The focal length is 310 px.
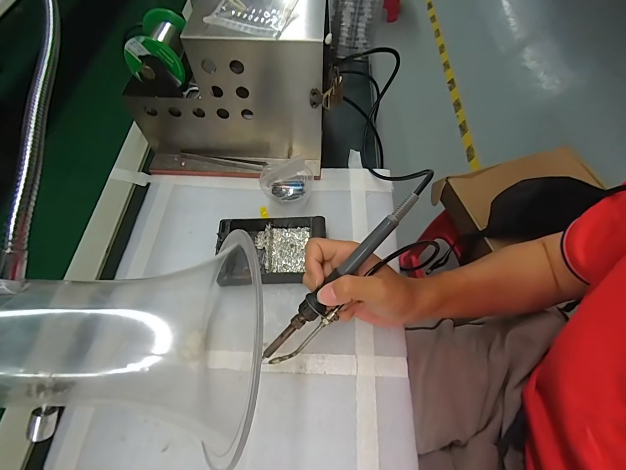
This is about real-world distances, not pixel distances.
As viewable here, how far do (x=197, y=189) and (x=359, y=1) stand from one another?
0.396 m

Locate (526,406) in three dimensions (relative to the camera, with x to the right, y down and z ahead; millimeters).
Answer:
(260, 208, 381)

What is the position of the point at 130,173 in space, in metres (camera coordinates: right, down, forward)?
(-0.267, -0.089, 0.456)

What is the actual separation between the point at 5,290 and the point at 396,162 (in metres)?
1.818

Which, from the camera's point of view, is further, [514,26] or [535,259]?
[514,26]

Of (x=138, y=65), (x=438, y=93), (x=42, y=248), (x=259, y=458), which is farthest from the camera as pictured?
(x=438, y=93)

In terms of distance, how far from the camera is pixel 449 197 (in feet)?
2.443

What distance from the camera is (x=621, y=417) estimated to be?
0.231 metres

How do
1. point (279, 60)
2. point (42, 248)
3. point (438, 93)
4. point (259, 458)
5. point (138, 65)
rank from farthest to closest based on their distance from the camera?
point (438, 93) → point (42, 248) → point (138, 65) → point (279, 60) → point (259, 458)

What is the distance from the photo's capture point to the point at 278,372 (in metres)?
0.318

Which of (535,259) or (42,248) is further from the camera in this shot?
(42,248)

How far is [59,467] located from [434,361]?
16.09 inches

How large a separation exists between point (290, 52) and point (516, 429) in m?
0.500

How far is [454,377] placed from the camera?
0.396 meters

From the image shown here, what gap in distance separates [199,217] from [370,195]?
0.757 ft

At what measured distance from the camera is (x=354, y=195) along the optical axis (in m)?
0.424

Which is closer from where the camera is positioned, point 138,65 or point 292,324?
point 292,324

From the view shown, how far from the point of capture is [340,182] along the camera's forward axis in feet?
1.437

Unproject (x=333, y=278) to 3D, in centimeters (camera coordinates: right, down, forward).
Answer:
(1.8, 3.9, 28.1)

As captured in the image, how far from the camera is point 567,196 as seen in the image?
639 mm

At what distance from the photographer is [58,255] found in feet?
4.019

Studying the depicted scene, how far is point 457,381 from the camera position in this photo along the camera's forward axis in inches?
15.53

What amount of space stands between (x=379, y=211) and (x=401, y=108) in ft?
4.714
